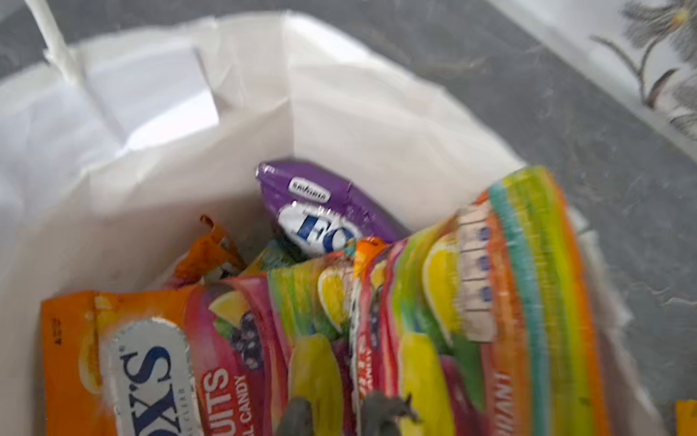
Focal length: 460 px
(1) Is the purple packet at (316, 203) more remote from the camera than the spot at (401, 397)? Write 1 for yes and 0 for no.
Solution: 1
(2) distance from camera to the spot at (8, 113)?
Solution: Approximately 13.3 centimetres.
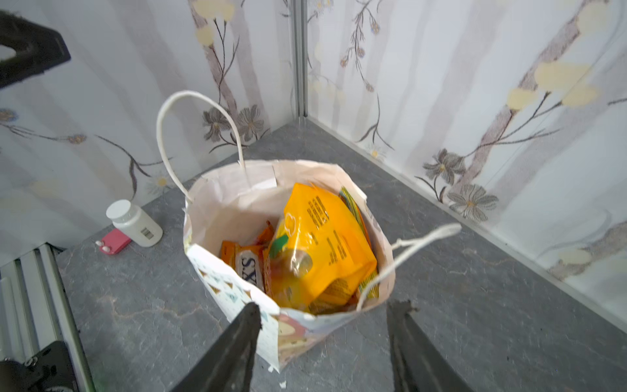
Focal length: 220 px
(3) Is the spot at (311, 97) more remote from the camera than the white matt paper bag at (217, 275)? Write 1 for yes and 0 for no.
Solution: 1
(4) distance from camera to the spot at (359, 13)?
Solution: Approximately 51.6 centimetres.
